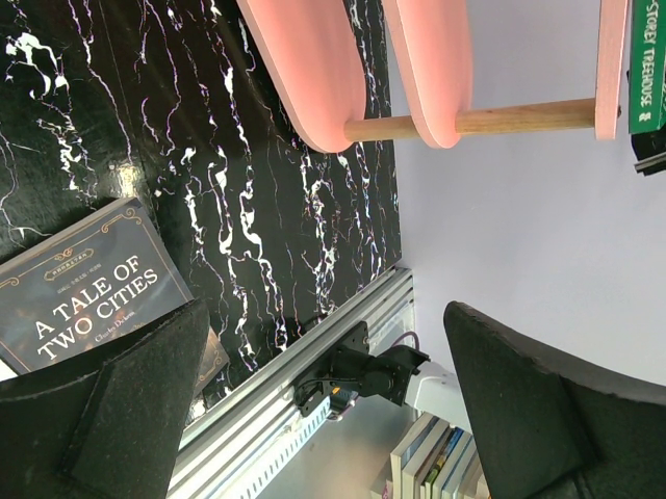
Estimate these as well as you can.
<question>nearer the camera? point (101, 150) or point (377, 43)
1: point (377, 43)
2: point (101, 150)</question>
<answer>2</answer>
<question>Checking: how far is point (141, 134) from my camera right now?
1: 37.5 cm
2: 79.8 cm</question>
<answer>1</answer>
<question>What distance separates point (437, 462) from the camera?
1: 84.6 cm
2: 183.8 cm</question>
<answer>1</answer>
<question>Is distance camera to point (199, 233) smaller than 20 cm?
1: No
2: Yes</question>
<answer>1</answer>
